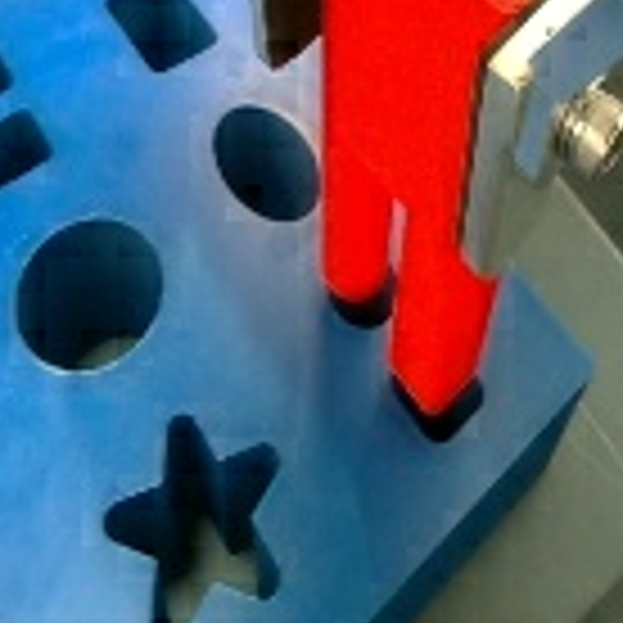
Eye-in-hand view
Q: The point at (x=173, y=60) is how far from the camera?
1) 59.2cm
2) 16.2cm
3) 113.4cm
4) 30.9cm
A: 4
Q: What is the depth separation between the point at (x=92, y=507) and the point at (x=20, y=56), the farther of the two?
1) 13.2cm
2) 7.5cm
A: 2
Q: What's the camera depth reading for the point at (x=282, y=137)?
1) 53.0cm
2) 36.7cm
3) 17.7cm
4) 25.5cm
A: 4
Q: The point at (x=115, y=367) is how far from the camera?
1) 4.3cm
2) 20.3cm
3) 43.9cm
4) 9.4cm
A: 2
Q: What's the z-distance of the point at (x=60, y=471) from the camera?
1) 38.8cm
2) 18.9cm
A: 2
